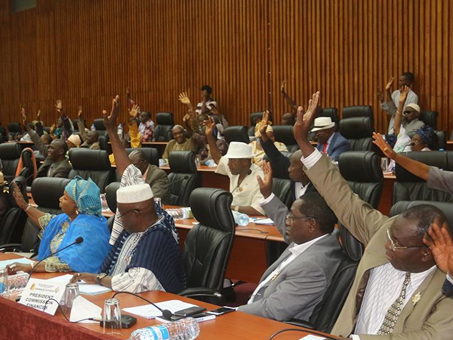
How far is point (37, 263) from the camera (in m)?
3.50
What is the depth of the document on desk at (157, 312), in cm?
301.6
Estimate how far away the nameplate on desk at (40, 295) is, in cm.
279.7
